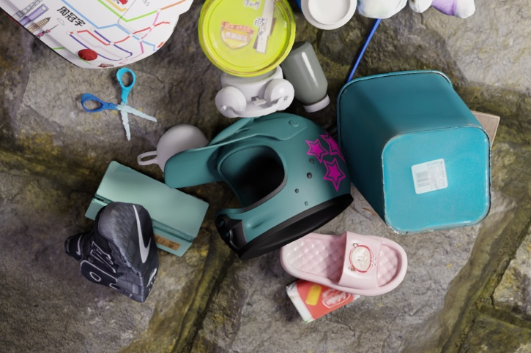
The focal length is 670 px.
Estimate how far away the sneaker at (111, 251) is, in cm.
110.7
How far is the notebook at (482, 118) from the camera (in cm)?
115.4
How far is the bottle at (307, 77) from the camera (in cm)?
108.5
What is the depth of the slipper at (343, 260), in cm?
116.6
